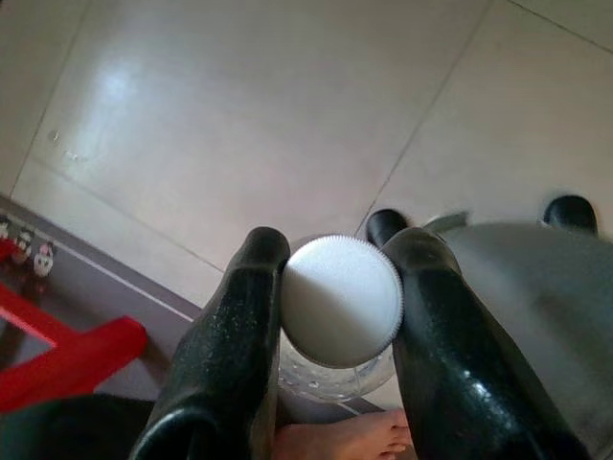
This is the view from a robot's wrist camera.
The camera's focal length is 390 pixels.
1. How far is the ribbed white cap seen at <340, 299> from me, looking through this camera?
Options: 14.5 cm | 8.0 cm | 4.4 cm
8.0 cm
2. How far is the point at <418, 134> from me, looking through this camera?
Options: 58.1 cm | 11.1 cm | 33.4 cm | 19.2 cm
58.1 cm
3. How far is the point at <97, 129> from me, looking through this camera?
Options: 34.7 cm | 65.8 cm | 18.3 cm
65.8 cm
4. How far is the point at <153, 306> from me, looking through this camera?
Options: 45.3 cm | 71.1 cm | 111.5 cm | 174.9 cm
71.1 cm
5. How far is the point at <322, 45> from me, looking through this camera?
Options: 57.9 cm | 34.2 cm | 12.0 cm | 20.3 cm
57.9 cm
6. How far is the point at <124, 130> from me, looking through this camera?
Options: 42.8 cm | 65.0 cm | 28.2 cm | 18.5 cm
65.0 cm
